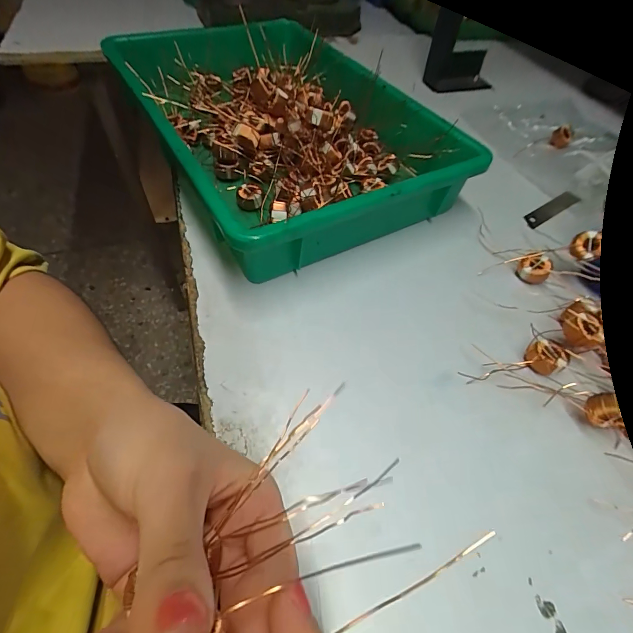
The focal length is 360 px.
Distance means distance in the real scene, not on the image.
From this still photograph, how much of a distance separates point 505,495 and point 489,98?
1.769ft

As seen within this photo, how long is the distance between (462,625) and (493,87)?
0.62 metres

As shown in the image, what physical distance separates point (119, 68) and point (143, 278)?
3.035 feet

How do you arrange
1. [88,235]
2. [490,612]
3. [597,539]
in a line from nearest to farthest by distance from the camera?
[490,612] < [597,539] < [88,235]

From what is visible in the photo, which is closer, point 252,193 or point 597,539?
point 597,539

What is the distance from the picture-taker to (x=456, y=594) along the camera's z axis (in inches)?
7.03

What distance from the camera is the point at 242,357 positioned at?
248mm

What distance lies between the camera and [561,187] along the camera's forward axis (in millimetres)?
405

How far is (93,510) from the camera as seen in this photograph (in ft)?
0.48

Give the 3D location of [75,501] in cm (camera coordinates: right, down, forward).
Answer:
(-9.9, 7.6, 14.8)

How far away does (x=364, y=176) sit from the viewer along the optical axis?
0.36 m

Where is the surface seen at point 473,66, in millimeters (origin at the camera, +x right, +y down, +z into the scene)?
(228, -363, 523)

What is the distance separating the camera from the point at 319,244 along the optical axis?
280 mm

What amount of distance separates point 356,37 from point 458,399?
66.5 centimetres

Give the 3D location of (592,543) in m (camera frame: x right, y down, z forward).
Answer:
(0.150, 0.123, 0.196)

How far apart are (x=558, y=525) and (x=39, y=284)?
369 mm

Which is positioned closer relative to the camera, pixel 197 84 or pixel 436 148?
pixel 436 148

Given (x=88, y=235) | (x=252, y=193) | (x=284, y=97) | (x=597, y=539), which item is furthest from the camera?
(x=88, y=235)

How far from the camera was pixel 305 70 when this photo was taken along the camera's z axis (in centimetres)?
38.8

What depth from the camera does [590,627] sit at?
6.90 inches

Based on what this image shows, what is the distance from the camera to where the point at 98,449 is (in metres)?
0.14

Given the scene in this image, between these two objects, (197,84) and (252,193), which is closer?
(252,193)

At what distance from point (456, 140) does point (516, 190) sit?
155 millimetres
